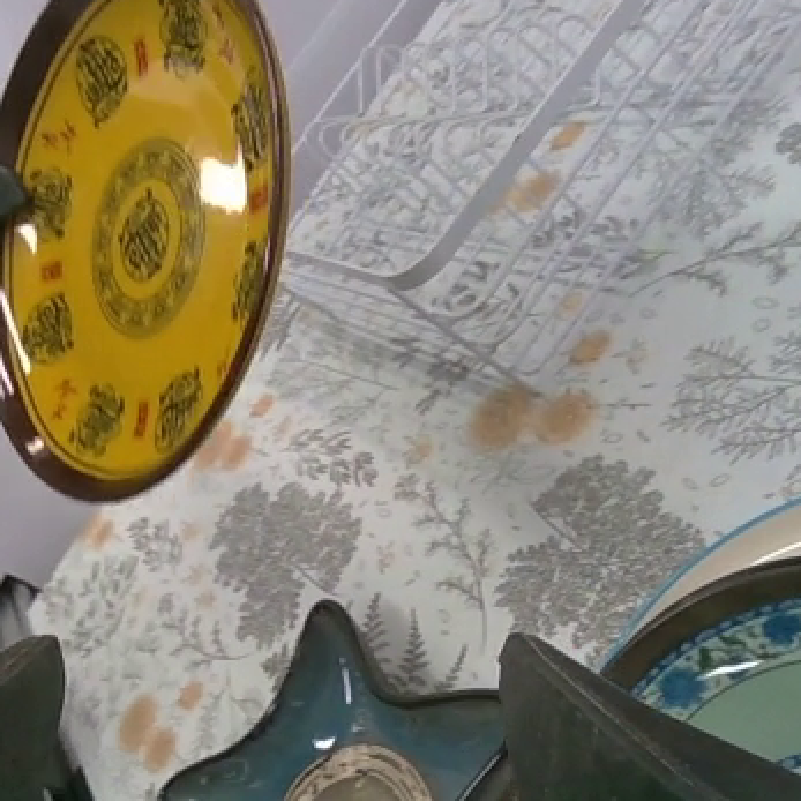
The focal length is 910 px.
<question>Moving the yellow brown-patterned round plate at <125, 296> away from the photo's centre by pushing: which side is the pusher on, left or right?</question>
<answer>right</answer>
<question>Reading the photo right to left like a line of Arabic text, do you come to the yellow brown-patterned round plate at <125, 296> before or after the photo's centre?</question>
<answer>after</answer>
